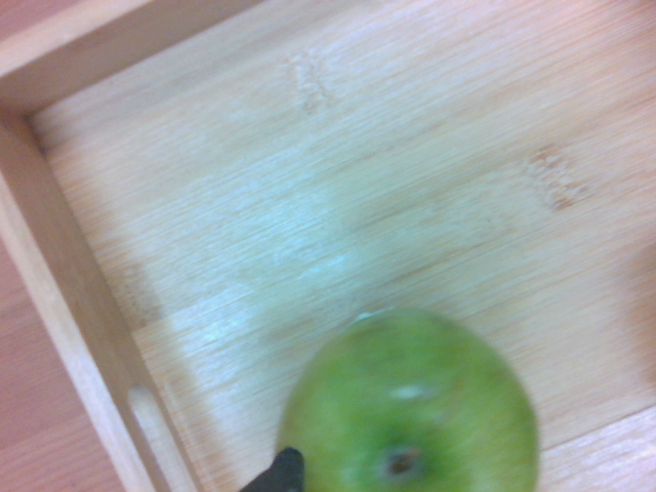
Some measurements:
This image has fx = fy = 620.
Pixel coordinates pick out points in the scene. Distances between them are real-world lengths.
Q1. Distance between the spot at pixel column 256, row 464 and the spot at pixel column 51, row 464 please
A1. It's about 6.7 cm.

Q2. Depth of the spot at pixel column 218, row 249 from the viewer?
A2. Close to 19.9 cm.

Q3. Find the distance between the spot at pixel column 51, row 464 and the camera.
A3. 20.4 cm.

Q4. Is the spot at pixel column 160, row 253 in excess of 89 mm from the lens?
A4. Yes

